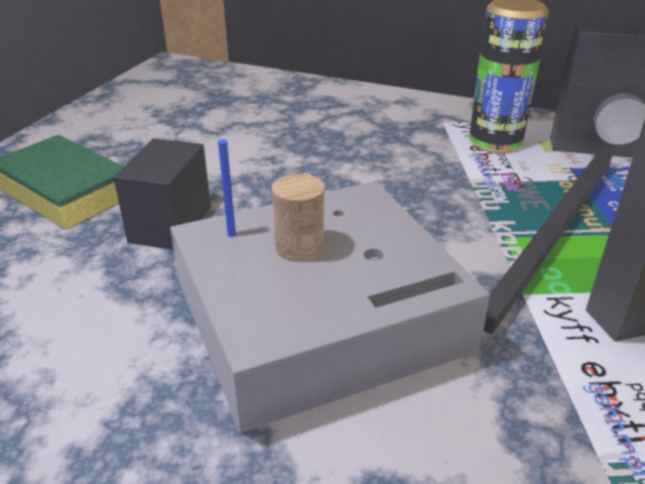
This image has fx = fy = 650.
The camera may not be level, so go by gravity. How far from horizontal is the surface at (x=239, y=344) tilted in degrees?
0
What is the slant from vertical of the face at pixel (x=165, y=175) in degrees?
90
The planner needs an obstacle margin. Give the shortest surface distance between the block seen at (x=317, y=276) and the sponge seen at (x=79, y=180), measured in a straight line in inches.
5
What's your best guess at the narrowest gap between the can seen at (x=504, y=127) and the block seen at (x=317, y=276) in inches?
7
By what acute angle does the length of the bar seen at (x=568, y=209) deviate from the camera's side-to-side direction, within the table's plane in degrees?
55
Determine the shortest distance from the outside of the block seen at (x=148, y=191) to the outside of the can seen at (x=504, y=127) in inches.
10
